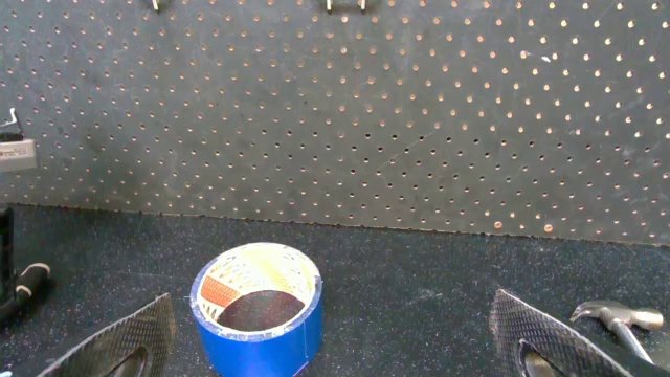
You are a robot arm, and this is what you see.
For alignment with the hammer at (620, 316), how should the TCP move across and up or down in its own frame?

The gripper should go 22.1 cm to the right and 13.7 cm down.

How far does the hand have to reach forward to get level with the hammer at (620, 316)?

11.8 cm ahead.

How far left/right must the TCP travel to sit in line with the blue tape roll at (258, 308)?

6.5 cm to the left, more or less.

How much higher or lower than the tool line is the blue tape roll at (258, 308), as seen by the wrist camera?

Roughly 14.6 cm down.

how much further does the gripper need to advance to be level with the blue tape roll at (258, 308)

The blue tape roll at (258, 308): 13.0 cm.

